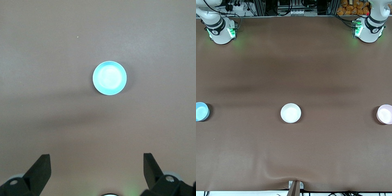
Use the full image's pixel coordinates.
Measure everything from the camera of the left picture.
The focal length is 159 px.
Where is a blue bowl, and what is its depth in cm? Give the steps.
Pixel: (110, 78)
Edges: (92, 78), (126, 78)
Span in the image = 126 - 92 = 34 px
Physical span ≈ 12.5 cm
Distance = focal length · physical span / span in the image = 159 · 12.5 / 34 = 58.5 cm
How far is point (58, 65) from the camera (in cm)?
59.7
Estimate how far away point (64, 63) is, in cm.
59.4
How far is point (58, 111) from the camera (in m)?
0.633
